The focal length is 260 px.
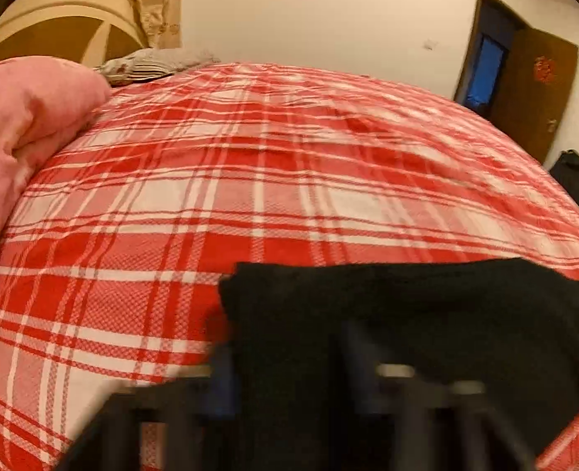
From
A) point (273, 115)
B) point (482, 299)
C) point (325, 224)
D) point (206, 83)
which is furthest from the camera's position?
point (206, 83)

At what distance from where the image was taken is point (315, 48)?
162.2cm

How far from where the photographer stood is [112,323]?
108 mm

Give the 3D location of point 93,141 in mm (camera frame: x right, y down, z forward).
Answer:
(-288, -147, 275)

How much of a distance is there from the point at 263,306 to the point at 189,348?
4.4 cm

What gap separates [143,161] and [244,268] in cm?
19.4

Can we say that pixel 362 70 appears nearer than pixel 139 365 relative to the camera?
No

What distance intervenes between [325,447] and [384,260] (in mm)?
122

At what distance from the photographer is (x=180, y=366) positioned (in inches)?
3.96

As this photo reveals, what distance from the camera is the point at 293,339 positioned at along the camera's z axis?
100mm

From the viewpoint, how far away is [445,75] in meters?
1.754

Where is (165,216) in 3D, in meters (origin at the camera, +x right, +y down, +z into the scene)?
(-0.090, -0.015, 0.170)

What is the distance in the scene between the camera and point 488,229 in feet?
0.702

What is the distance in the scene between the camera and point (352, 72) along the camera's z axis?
178.7cm

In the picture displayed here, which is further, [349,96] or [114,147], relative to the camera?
[349,96]

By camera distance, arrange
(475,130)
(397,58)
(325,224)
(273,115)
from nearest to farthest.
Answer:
1. (325,224)
2. (273,115)
3. (475,130)
4. (397,58)

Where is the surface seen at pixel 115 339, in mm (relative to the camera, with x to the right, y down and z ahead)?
(-92, 52, 102)

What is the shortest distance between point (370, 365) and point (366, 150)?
0.272m

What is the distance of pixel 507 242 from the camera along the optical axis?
20.4 cm

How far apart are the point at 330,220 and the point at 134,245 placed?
141 millimetres

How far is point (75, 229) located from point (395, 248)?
0.817 ft

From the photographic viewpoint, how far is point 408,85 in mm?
1245

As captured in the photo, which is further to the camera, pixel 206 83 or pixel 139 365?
pixel 206 83
